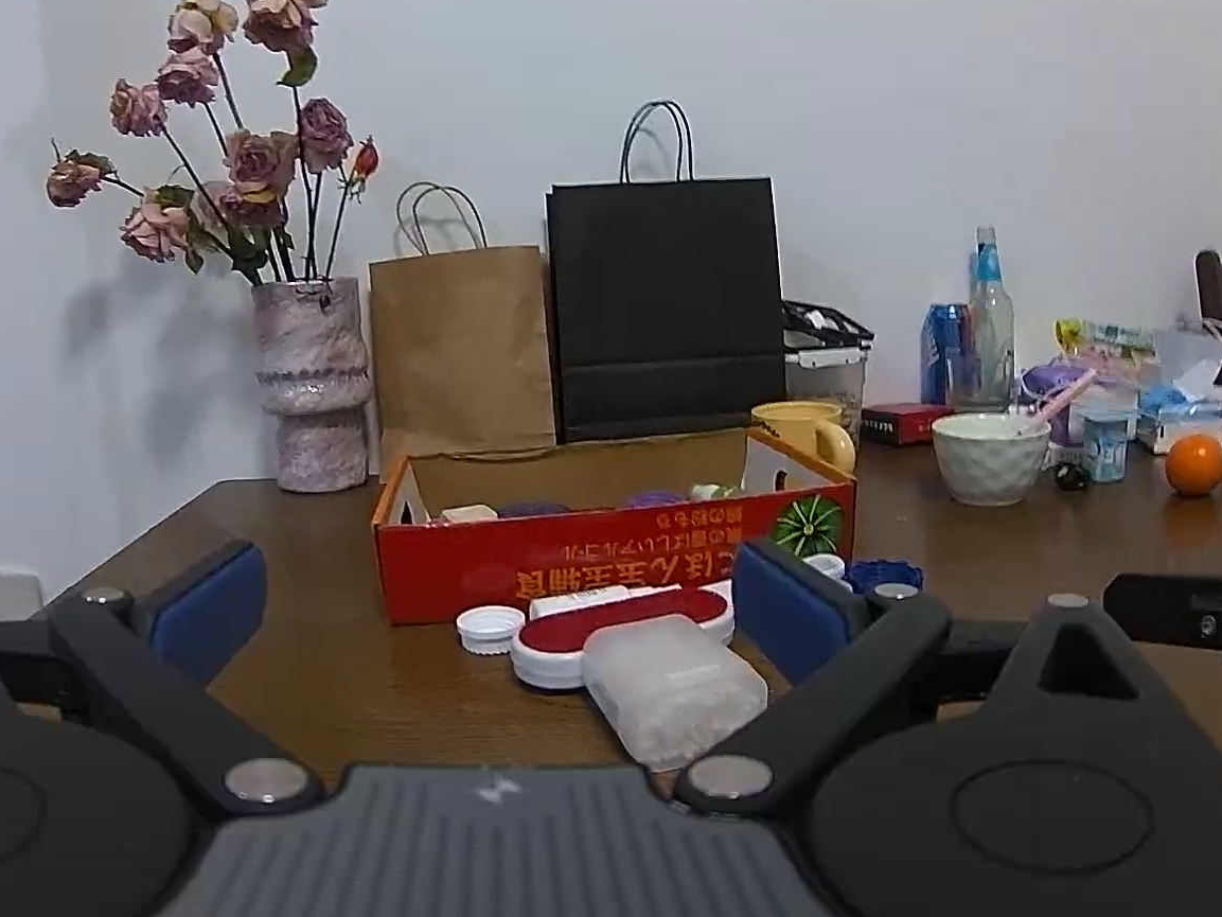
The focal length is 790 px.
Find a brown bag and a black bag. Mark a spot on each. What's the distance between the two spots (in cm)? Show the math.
Brown bag: at (461, 319), depth ≈ 90.0 cm
Black bag: at (667, 281), depth ≈ 84.4 cm
Gap in the image plane ≈ 22.8 cm
Depth gap = 90.0 - 84.4 = 5.6 cm
Total distance = √(gap in the image plane² + depth gap²) = √(22.8² + 5.6²) = 23.5 cm
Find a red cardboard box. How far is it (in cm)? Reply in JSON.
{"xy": [438, 567], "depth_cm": 48.8}
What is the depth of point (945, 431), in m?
0.623
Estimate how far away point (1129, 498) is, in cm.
54.9
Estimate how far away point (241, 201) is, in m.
0.748
